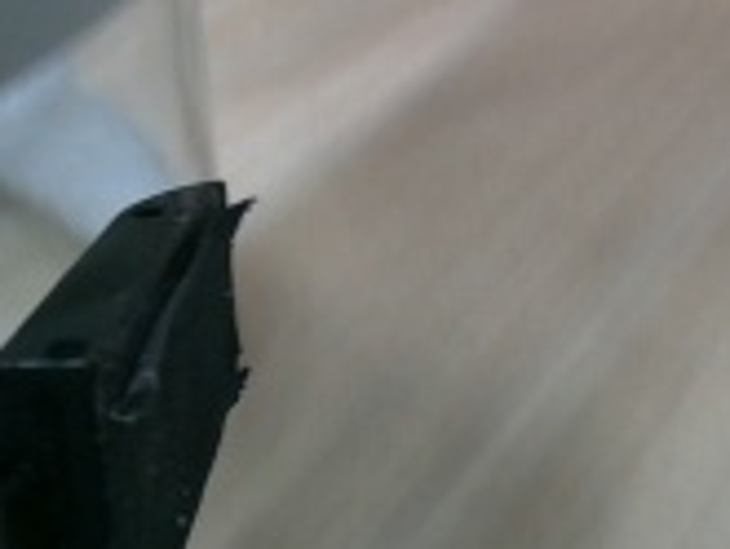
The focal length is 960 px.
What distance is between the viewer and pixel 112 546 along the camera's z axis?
0.073 meters

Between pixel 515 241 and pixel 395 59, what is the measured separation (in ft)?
0.149

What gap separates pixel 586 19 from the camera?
184 millimetres

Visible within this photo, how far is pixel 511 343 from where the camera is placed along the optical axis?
0.461ft

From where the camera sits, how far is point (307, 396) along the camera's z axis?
134mm

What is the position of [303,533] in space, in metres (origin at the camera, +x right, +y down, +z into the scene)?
(-0.007, 0.032, 0.123)

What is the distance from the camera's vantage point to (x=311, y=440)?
13.0 cm

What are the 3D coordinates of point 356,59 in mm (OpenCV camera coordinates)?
(-1, -39, 174)

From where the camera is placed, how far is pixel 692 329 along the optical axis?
143 mm

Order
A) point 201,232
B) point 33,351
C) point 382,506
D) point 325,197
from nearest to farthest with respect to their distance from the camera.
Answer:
point 33,351, point 201,232, point 382,506, point 325,197

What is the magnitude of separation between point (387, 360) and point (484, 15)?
8.0 centimetres

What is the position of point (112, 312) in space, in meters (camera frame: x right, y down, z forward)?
(-0.019, 0.003, 0.076)

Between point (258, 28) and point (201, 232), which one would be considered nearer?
point (201, 232)

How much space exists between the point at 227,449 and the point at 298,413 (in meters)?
0.010

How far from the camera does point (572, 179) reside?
159 mm

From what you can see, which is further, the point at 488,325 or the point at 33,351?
the point at 488,325

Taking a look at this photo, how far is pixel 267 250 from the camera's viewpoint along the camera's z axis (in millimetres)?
148

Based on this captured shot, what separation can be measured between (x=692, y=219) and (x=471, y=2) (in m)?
0.064

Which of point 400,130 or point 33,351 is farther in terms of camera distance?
point 400,130

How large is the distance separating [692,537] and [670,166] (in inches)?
2.58

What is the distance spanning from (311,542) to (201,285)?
47 millimetres

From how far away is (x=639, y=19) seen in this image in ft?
0.609

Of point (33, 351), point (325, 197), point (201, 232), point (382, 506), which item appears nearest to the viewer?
point (33, 351)
